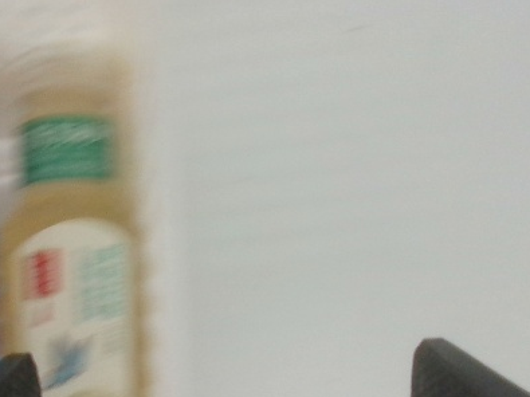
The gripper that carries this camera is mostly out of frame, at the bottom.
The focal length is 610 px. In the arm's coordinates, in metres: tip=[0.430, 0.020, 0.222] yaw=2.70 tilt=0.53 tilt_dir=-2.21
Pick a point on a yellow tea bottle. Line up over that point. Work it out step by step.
Yellow tea bottle: pixel (71, 313)
Spot straight below the gripper: (180, 358)
Error right in the picture ≈ -0.048 m
Error up in the picture ≈ 0.023 m
Picture right, in the arm's axes = (cos(yaw), sin(yaw)) = (cos(2.70), sin(2.70)) = (-0.904, 0.427)
Picture up, in the arm's axes = (-sin(yaw), cos(yaw)) = (-0.427, -0.904)
Move = error right · picture right + error up · picture up = -0.048 · (-0.904, 0.427) + 0.023 · (-0.427, -0.904) = (0.034, -0.041) m
Target = tip + move = (0.430, 0.020) + (0.034, -0.041) = (0.464, -0.021) m
Distance to move = √(0.034² + (-0.041)²) = 0.053 m
Lined up before moving (within 0.02 m)? 0.053 ≥ 0.02, so no
